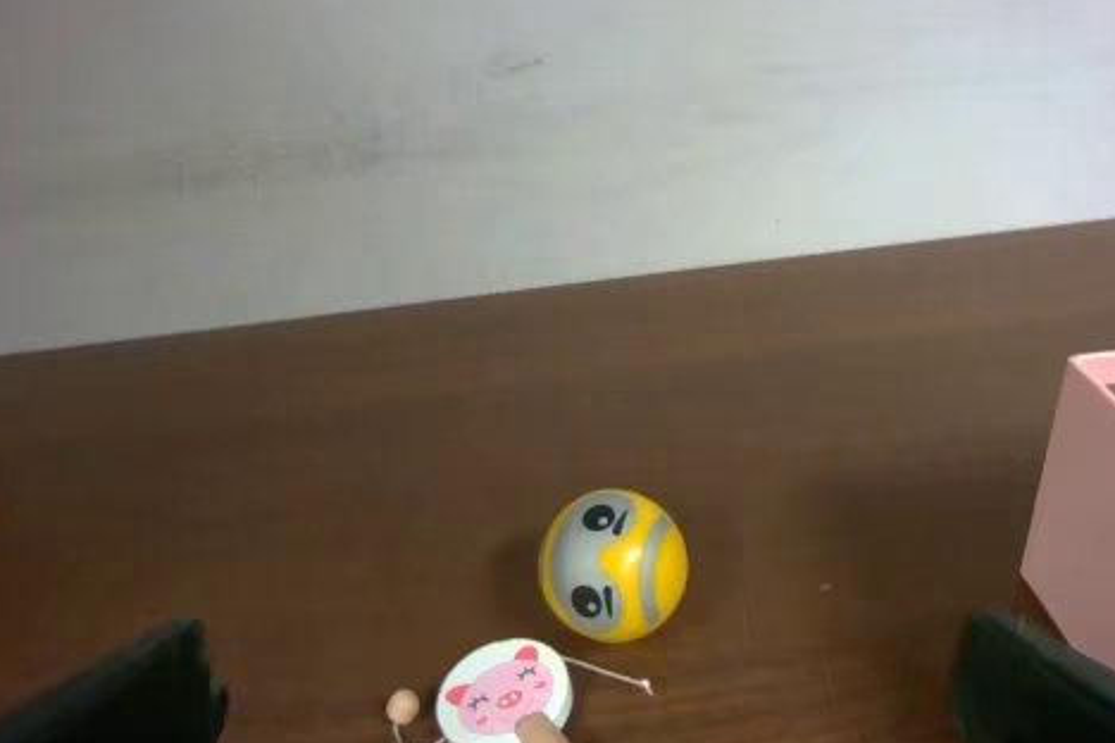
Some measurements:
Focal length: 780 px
### Check whether the width of the yellow face ball is under 10 cm. Return a boolean.
true

### Could you work out the distance between the wooden handle at (539, 741) and the pig-faced rattle drum at (508, 698), in centimetres? Digits only.
2.3

### I want to know how far the pig-faced rattle drum is from the camera. [centimetres] Digits only.
28.1

### How far is the wooden handle from where the picture was taken, in centimetres? Digits only.
26.3

